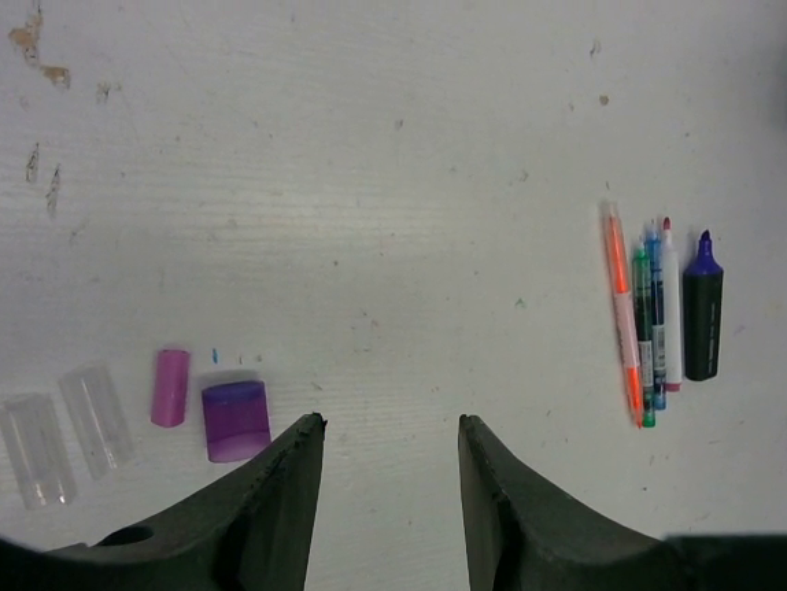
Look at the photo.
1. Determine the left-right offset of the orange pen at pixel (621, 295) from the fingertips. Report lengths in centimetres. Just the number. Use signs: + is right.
+12.5
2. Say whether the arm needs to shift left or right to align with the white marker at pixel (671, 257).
right
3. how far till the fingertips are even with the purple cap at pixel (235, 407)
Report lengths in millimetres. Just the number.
47
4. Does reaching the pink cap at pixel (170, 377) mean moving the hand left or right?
left
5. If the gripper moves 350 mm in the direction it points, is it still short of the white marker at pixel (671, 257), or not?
No.
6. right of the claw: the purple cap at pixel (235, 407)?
No.
